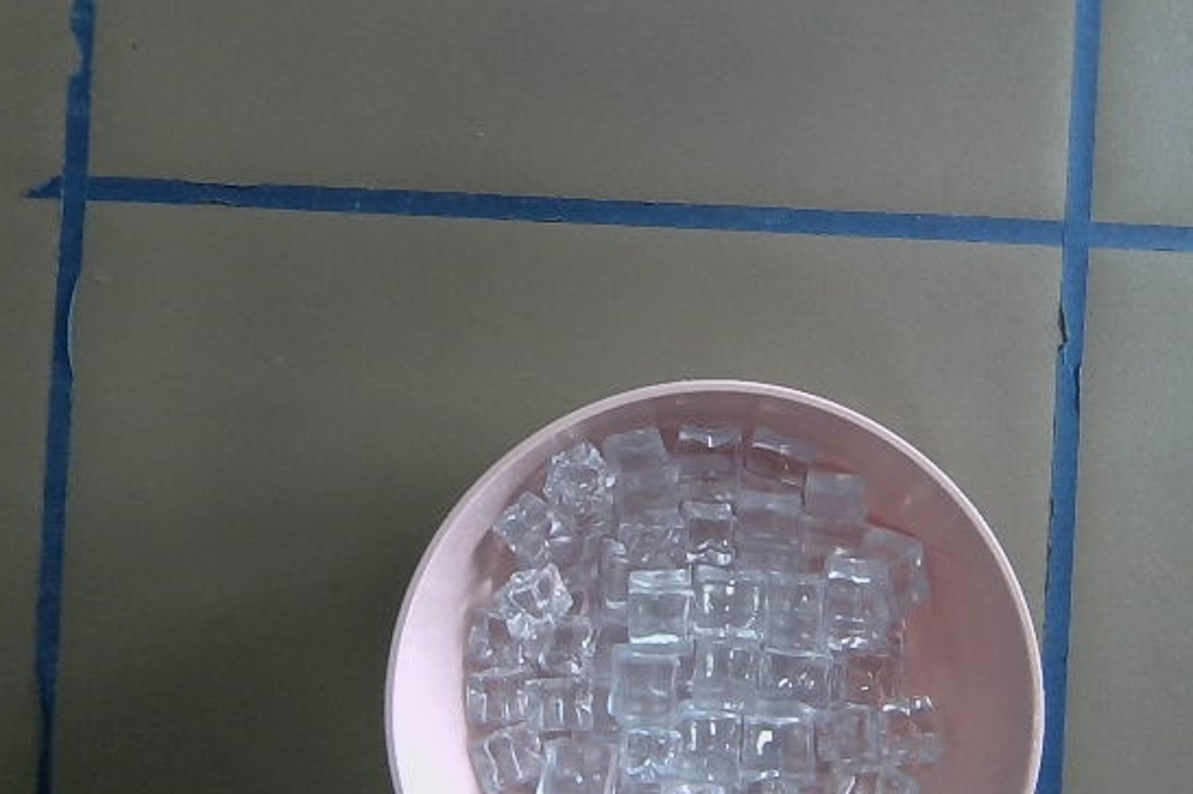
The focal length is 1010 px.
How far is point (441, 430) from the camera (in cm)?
40.7
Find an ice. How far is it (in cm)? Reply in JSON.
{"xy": [581, 766], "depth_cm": 35.1}
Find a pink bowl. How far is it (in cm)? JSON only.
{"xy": [973, 653], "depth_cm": 33.7}
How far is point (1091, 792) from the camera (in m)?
0.404
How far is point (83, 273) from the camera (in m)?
0.408
